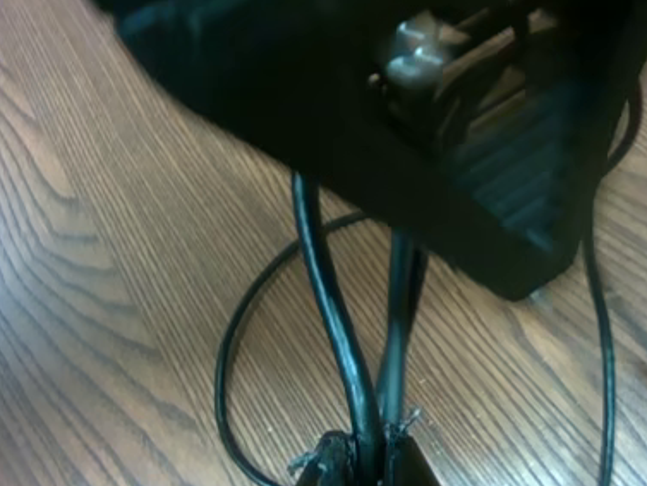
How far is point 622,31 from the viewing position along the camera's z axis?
0.066 metres

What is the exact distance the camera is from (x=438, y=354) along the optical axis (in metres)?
0.267

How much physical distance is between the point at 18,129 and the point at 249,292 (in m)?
0.243

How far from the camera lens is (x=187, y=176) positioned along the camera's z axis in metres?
0.367

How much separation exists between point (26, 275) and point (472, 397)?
10.67 inches

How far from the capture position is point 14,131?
0.430 m

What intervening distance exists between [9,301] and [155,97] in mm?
169

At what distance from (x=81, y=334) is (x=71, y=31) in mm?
287

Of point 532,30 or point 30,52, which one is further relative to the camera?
point 30,52

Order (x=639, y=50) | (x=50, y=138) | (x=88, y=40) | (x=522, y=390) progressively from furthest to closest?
(x=88, y=40)
(x=50, y=138)
(x=522, y=390)
(x=639, y=50)

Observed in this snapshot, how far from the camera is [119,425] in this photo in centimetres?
28.6

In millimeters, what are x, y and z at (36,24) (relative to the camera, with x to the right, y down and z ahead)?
(-240, -184, 502)

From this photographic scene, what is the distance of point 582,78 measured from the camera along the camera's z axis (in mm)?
72

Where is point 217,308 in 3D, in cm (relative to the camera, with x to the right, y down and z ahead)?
(-5.7, 3.6, 31.0)

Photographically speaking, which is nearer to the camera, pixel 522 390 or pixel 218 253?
pixel 522 390

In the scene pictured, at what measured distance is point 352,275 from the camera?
0.988 feet

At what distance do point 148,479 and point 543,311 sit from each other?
20.6 centimetres

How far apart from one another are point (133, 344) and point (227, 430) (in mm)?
76

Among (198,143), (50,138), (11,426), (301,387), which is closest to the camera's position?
(301,387)

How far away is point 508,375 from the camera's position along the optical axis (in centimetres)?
25.4

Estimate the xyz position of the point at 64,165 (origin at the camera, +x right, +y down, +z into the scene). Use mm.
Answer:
(-173, -52, 398)

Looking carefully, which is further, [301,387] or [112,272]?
[112,272]

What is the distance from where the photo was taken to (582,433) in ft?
0.763
